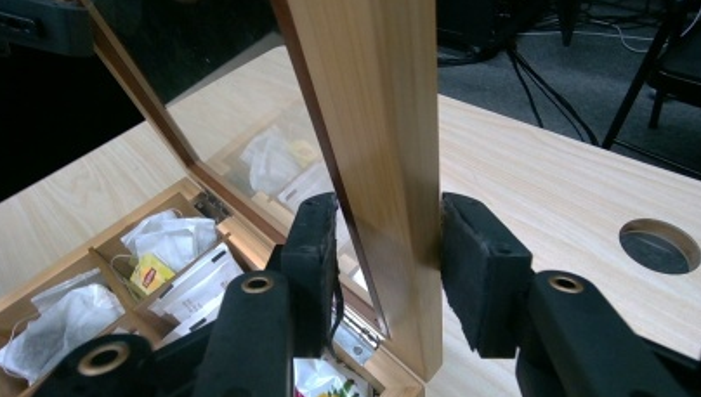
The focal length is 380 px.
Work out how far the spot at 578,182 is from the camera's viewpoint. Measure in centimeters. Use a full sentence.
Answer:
Looking through the camera, the spot at 578,182 is about 32.5 centimeters away.
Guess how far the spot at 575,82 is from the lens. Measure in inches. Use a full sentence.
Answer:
The distance from the camera to the spot at 575,82 is 57.2 inches.
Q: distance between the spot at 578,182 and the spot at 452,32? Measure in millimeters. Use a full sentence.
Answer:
The distance of the spot at 578,182 from the spot at 452,32 is about 1518 millimeters.
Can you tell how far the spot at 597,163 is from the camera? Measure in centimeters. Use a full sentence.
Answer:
The spot at 597,163 appears at a camera distance of 33.7 centimeters.
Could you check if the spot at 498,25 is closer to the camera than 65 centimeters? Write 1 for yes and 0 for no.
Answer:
0
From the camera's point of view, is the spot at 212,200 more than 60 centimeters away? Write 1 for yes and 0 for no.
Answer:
0
